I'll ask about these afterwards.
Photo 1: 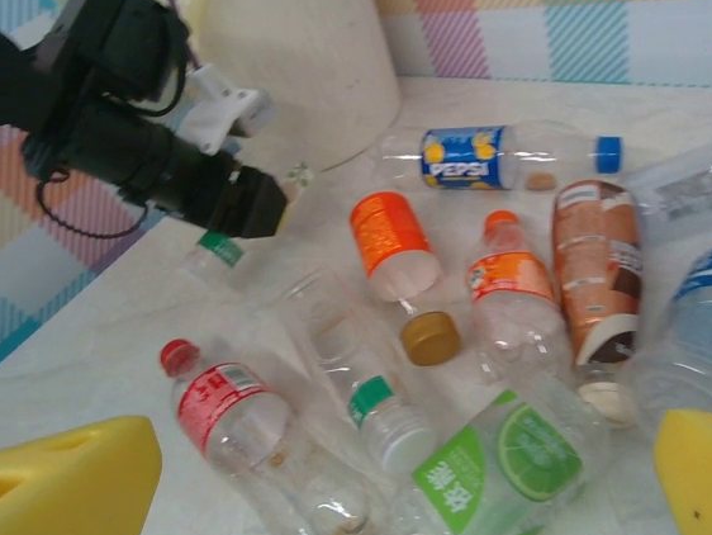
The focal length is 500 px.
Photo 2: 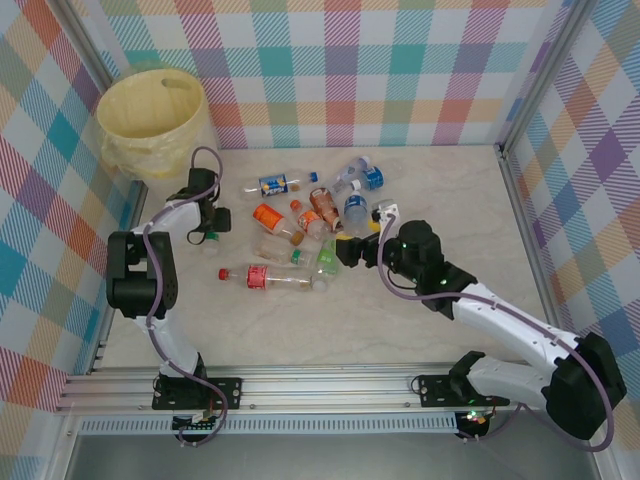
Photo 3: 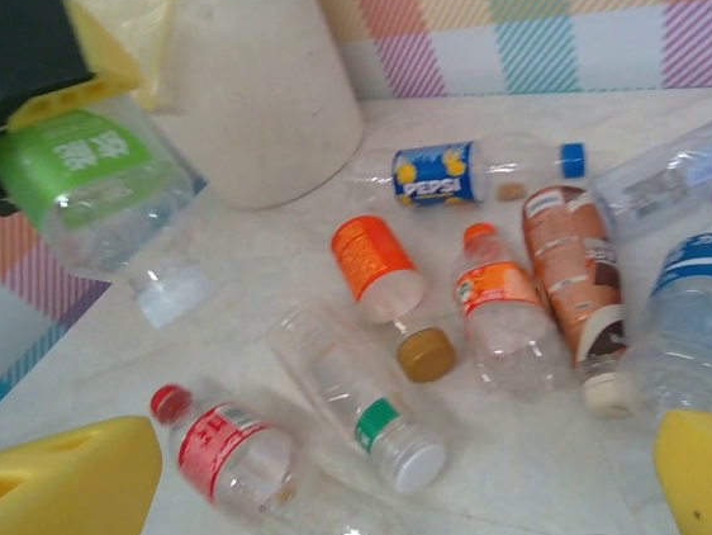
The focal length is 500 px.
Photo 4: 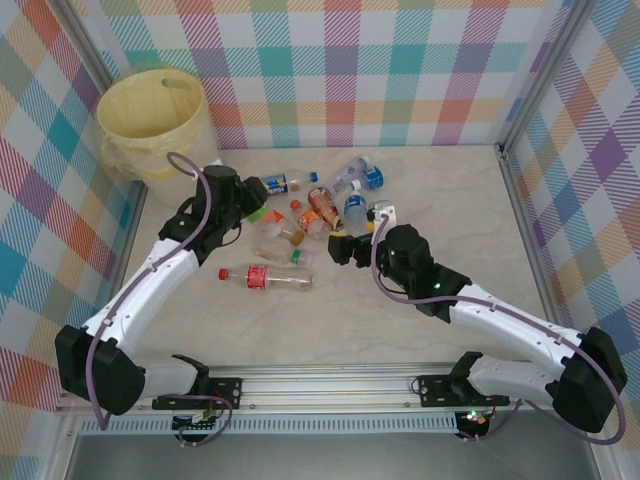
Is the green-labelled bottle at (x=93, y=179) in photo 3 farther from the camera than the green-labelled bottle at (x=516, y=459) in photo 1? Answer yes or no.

No.

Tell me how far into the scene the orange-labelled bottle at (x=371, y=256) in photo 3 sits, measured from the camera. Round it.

About 40 cm.

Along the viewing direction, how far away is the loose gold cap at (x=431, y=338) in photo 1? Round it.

About 34 cm.

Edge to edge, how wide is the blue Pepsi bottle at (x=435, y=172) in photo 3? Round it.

About 6 cm.

